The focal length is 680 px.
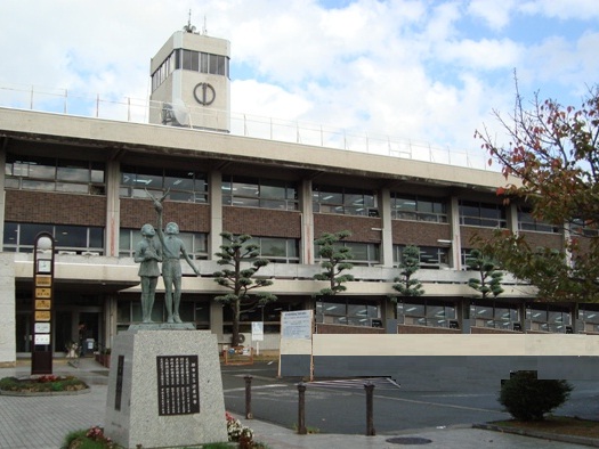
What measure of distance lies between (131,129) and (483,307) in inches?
1001

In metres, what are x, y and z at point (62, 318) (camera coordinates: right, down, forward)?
(-11.98, 4.75, 34.36)

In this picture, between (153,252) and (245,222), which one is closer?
(153,252)

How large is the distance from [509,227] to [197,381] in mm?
40606

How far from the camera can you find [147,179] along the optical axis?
36513 mm

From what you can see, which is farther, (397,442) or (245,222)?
(245,222)

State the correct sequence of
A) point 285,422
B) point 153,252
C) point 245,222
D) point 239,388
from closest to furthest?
point 153,252, point 285,422, point 239,388, point 245,222

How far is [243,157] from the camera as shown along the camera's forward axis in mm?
36461

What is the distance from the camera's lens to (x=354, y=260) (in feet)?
136

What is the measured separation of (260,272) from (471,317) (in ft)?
51.0

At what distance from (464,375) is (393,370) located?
250 cm

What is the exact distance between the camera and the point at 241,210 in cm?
3805

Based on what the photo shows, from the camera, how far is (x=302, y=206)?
3991cm

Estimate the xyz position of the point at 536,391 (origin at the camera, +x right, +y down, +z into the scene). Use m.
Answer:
(4.56, 3.21, 13.21)

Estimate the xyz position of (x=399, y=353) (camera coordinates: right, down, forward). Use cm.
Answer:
(380, 490, 2593)

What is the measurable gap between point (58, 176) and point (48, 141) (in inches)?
101

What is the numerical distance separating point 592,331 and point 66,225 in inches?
1437

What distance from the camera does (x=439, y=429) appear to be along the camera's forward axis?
1342cm

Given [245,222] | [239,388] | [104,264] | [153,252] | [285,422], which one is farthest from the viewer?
[245,222]

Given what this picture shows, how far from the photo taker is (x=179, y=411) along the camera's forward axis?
1009 cm

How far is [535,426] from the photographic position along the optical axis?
12.9m

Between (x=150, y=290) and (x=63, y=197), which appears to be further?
(x=63, y=197)

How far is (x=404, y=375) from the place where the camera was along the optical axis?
23413 millimetres
